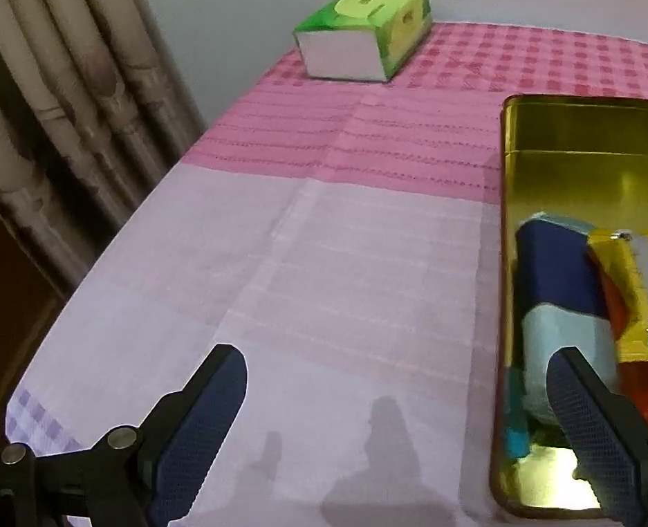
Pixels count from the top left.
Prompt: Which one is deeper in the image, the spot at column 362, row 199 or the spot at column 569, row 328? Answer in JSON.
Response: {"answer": "spot at column 362, row 199"}

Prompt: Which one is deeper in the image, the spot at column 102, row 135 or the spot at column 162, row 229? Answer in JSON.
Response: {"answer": "spot at column 102, row 135"}

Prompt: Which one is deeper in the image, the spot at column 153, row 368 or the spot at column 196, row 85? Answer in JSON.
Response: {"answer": "spot at column 196, row 85"}

